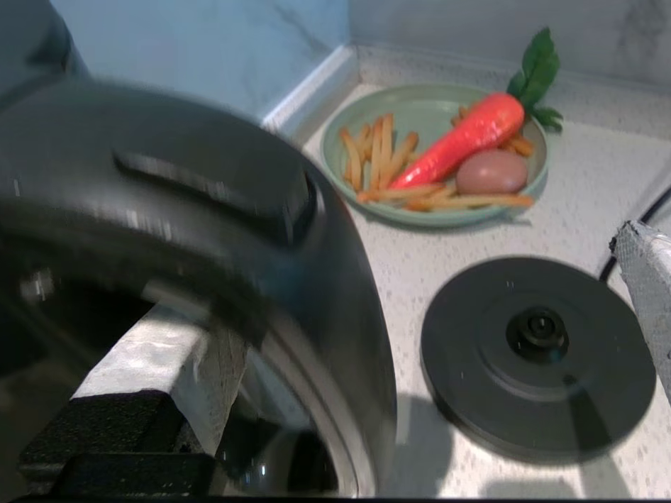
The camera is separated from the egg seen at x=494, y=169 by 0.355 m.
At full length, the egg seen at x=494, y=169 measures close to 0.054 m.
Depth comparison of the round black base disc seen at x=538, y=364 and the green plate seen at x=421, y=105: the farther is the green plate.
The Euclidean distance from the green plate seen at x=421, y=105 to the egg seen at x=494, y=169 measures 0.147 m.
